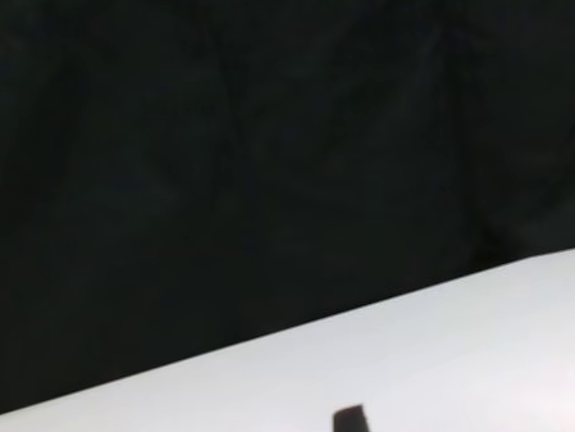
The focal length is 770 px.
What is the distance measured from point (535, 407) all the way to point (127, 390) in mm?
293

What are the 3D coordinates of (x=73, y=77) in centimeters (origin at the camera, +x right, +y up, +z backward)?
(-13.6, 8.8, -50.7)

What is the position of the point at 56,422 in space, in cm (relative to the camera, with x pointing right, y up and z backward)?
(-15.5, -14.0, -52.8)

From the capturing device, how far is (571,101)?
57.0 centimetres

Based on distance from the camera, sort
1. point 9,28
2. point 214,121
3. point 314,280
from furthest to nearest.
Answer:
point 314,280 > point 214,121 > point 9,28

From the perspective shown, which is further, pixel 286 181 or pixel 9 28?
pixel 286 181

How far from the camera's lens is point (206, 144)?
53.1 cm

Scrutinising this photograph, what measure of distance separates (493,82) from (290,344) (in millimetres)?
245

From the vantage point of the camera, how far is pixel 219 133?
53.0cm

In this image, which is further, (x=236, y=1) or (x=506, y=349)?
(x=236, y=1)

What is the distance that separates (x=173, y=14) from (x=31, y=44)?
0.089 m

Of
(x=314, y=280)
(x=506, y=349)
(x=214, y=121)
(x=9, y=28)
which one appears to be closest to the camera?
(x=506, y=349)

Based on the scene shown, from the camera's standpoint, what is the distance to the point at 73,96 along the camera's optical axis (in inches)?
20.09

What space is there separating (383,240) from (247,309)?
4.55 inches

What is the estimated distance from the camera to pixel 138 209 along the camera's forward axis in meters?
0.538

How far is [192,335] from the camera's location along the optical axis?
57.2 centimetres

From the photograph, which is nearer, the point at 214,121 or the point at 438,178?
the point at 214,121

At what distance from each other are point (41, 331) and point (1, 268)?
5.2 centimetres

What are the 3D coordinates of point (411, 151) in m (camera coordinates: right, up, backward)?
(0.093, 0.048, -0.572)

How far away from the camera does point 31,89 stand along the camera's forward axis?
50.4 cm

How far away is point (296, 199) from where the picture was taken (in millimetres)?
557

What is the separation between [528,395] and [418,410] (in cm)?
5.9

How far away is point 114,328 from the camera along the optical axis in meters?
0.559
